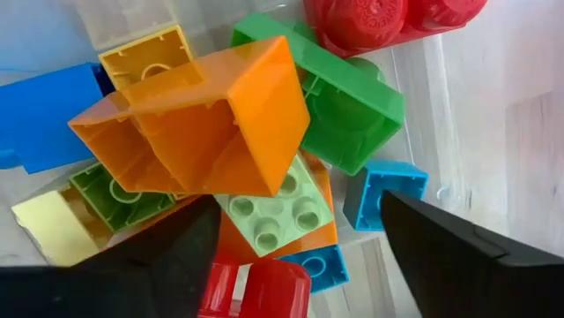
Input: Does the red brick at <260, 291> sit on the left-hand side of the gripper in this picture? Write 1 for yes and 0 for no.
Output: 1
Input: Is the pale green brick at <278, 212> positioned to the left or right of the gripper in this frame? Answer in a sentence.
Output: Horizontally, the pale green brick at <278, 212> is offset from the gripper to the left.
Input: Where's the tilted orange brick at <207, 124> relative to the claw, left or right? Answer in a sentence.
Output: To line up with the tilted orange brick at <207, 124>, the gripper must shift left.
